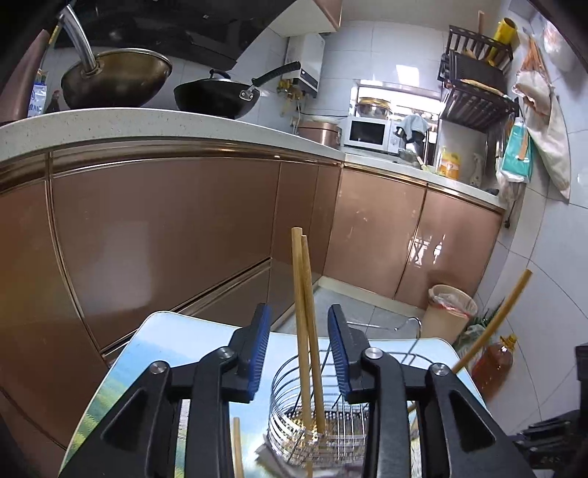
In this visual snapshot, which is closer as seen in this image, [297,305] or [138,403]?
[138,403]

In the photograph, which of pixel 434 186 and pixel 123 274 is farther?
pixel 434 186

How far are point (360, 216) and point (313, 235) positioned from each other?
307 millimetres

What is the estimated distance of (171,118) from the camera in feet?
0.888

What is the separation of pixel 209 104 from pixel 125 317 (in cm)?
65.4

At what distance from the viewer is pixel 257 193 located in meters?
0.567

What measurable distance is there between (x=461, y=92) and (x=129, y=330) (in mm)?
1494

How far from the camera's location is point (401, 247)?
1093mm

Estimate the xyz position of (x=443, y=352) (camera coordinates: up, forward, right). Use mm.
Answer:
(-200, 349, 287)

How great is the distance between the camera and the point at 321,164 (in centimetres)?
87.2

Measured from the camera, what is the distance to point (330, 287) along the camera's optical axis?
1.366 meters

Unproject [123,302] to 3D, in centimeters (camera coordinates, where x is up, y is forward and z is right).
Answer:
(-8.8, 29.8, -30.2)

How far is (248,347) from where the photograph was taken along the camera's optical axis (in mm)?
82

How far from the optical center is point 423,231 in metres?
1.013

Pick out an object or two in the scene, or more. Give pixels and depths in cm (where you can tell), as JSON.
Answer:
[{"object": "holder", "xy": [315, 415]}, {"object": "white countertop", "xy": [146, 124], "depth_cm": 23.7}]

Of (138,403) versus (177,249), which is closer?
(138,403)

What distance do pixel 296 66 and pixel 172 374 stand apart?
71.1 centimetres

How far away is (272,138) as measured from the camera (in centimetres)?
52.1
